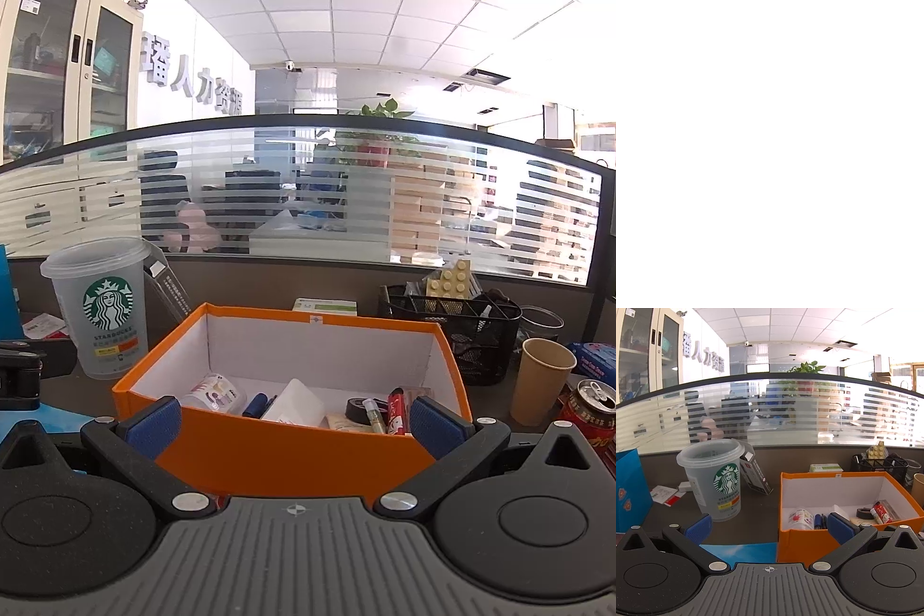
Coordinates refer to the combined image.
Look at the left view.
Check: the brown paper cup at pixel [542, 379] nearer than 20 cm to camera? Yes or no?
No.
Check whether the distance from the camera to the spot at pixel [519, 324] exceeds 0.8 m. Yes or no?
No.
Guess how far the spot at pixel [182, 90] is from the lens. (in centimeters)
It's 237.4 cm away.
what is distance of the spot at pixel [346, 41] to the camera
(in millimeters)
3211 mm or so.
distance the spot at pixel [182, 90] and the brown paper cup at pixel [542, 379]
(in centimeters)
Somewhere around 304.0 cm.
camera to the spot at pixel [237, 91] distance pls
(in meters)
It's 3.693 m away.
